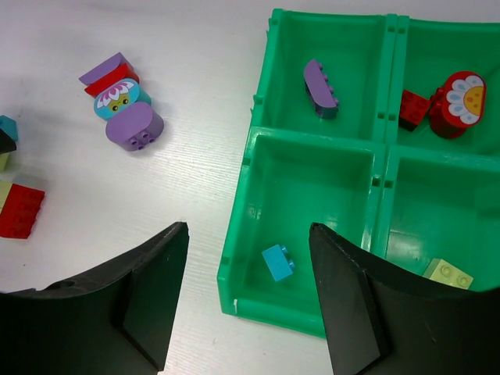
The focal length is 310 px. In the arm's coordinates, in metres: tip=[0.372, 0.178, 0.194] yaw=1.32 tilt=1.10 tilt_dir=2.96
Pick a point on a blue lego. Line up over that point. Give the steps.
Blue lego: pixel (282, 267)
Spot straight below the gripper: (273, 245)
Gap right in the image ≈ 0.008 m
Gap up in the image ≈ -0.021 m
Image right, in the arm's axes = (cos(yaw), sin(yaw)) = (cos(1.32), sin(1.32)) = (0.248, 0.969)
Image up, in the arm's axes = (-sin(yaw), cos(yaw)) = (-0.969, 0.248)
Move = gap right · image right + gap up · image up = 0.008 · (0.248, 0.969) + (-0.021) · (-0.969, 0.248) = (0.022, 0.003) m
Goal = tip + move = (0.372, 0.178) + (0.022, 0.003) = (0.394, 0.181) m
Distance to move = √(0.022² + 0.003²) = 0.022 m
Lined up before the move (within 0.02 m)? 0.022 ≥ 0.02, so no
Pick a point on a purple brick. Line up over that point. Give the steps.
Purple brick: pixel (136, 126)
Spot straight below the gripper: (273, 245)
Gap right in the image ≈ -0.157 m
Gap up in the image ≈ 0.137 m
Image right, in the arm's axes = (cos(yaw), sin(yaw)) = (cos(1.32), sin(1.32)) = (0.248, 0.969)
Image up, in the arm's axes = (-sin(yaw), cos(yaw)) = (-0.969, 0.248)
Move = gap right · image right + gap up · image up = -0.157 · (0.248, 0.969) + 0.137 · (-0.969, 0.248) = (-0.172, -0.118) m
Goal = tip + move = (0.372, 0.178) + (-0.172, -0.118) = (0.200, 0.060) m
Distance to move = √((-0.172)² + (-0.118)²) = 0.209 m
Lined up before the move (within 0.02 m)? 0.209 ≥ 0.02, so no
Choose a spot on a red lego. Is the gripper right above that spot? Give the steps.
Red lego: pixel (21, 206)
Spot straight below the gripper: (273, 245)
Gap right in the image ≈ -0.300 m
Gap up in the image ≈ 0.047 m
Image right, in the arm's axes = (cos(yaw), sin(yaw)) = (cos(1.32), sin(1.32)) = (0.248, 0.969)
Image up, in the arm's axes = (-sin(yaw), cos(yaw)) = (-0.969, 0.248)
Move = gap right · image right + gap up · image up = -0.300 · (0.248, 0.969) + 0.047 · (-0.969, 0.248) = (-0.120, -0.279) m
Goal = tip + move = (0.372, 0.178) + (-0.120, -0.279) = (0.252, -0.101) m
Distance to move = √((-0.120)² + (-0.279)²) = 0.304 m
Lined up (within 0.02 m)? 0.304 ≥ 0.02, so no
